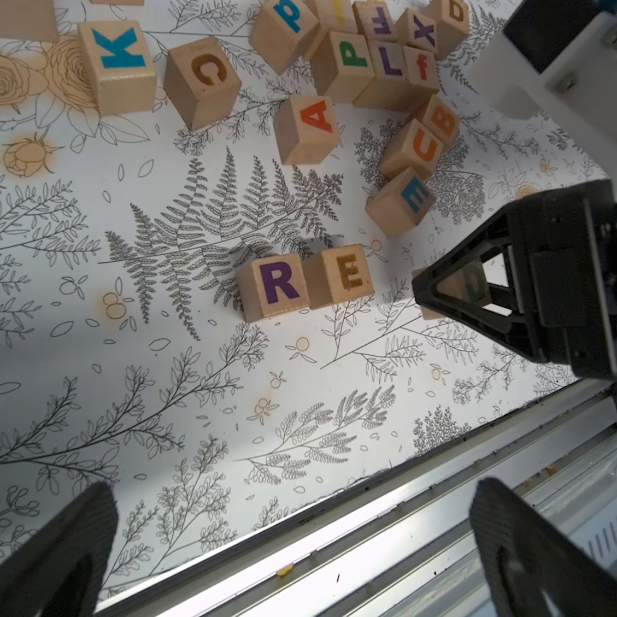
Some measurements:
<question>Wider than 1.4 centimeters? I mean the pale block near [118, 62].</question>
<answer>yes</answer>
